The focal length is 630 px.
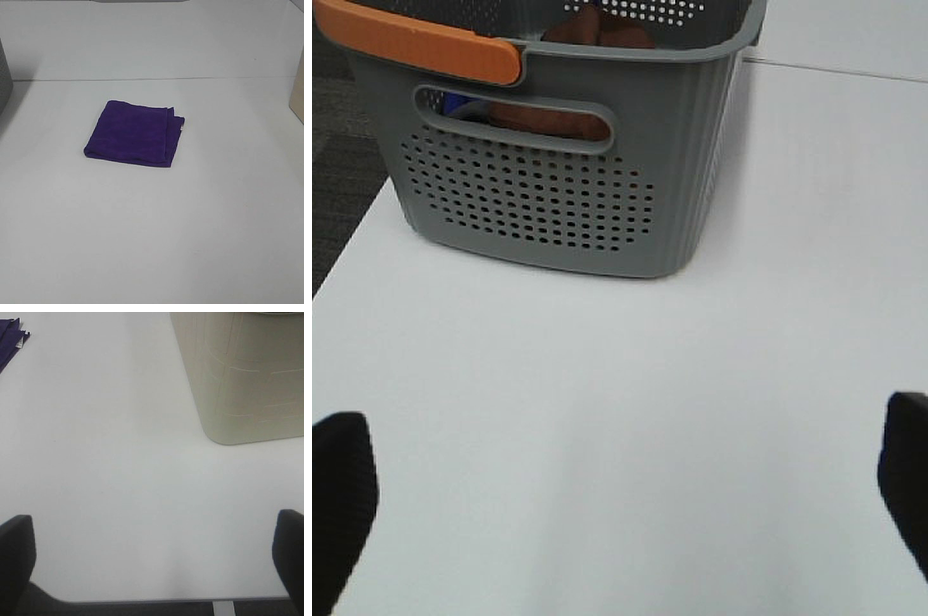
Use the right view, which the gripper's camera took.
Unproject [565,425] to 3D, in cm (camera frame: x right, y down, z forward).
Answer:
(-3.4, 7.2, 39.4)

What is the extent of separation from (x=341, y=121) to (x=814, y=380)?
170.2 centimetres

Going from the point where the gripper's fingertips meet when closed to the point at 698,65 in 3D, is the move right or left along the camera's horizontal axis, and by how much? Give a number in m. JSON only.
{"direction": "right", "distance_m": 0.039}

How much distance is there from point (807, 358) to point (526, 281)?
0.204 m

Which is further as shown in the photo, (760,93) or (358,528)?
(760,93)

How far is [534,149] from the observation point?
37.4 cm

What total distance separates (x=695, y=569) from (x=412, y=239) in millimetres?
314

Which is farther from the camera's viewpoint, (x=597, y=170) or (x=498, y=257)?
(x=498, y=257)

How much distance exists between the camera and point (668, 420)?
0.396 meters

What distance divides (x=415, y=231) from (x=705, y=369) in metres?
0.242

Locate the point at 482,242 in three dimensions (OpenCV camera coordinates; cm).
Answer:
(-10.0, -4.7, 46.0)

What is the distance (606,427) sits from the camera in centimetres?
39.3

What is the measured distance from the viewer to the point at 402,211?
0.476 meters

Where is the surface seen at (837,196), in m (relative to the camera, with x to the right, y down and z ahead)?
(0.180, -0.092, 0.523)

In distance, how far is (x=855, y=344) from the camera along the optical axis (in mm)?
432

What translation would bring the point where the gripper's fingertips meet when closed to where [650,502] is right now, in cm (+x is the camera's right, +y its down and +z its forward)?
(1.7, 8.3, 24.3)

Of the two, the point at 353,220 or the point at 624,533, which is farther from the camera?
the point at 353,220

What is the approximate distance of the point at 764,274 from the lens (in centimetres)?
47.1

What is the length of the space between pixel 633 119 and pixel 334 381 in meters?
0.254

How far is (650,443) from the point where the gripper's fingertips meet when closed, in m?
0.271

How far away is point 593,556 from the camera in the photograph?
0.346 meters

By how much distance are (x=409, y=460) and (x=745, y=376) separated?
215 millimetres

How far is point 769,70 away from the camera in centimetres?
63.9

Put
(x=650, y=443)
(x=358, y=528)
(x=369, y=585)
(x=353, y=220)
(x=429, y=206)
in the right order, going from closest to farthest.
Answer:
(x=358, y=528)
(x=369, y=585)
(x=650, y=443)
(x=429, y=206)
(x=353, y=220)

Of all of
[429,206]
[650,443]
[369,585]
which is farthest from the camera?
[429,206]

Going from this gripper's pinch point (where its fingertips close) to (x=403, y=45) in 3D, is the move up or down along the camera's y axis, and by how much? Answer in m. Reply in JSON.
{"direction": "up", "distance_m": 0.163}

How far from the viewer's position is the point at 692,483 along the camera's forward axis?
0.373 m
